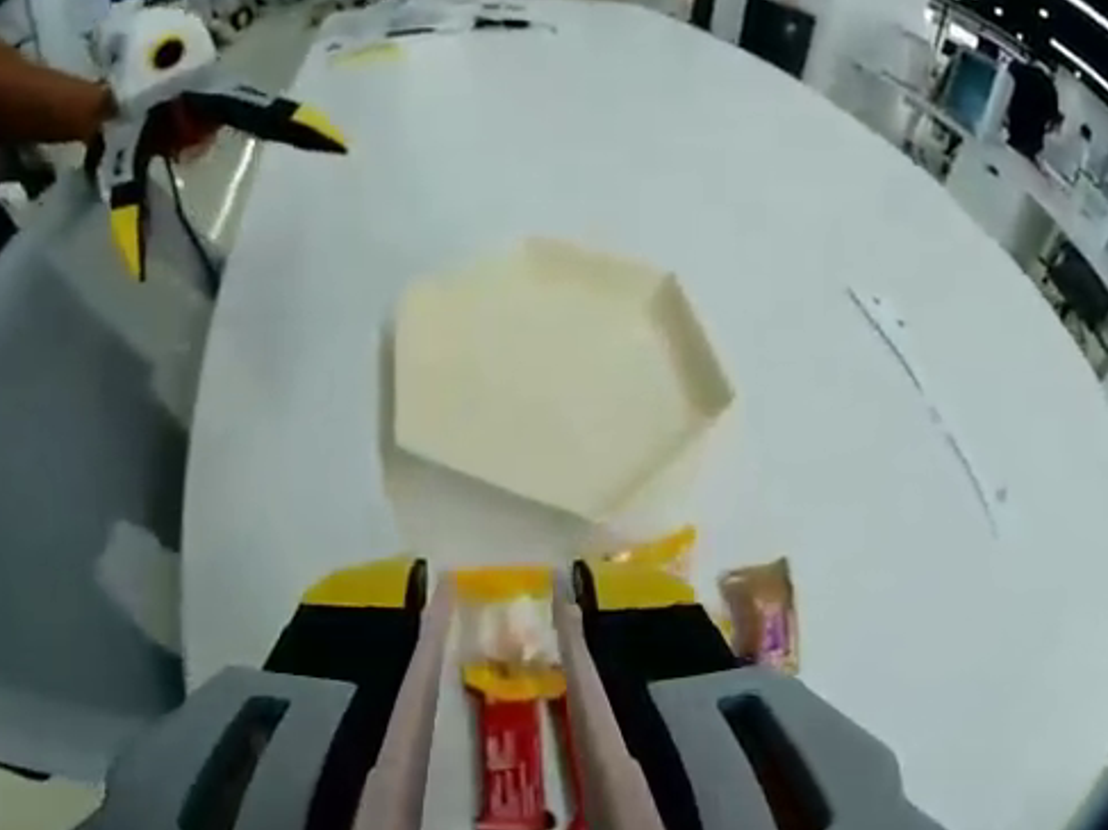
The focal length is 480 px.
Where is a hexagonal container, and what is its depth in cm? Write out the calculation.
Position in the image: (554, 371)
Endpoints: (396, 310), (705, 426)
Apparent size = sqrt((705 - 396)^2 + (426 - 310)^2) = 330 px
True size: about 21.1 cm
Distance = focal length * true size / apparent size = 480 * 21.1 / 330 = 30.7 cm
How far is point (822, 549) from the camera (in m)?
0.233
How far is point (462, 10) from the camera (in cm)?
113.1
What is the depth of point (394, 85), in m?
0.700
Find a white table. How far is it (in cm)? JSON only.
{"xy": [808, 212], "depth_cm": 48.1}
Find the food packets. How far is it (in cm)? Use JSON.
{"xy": [517, 699], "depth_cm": 17.6}
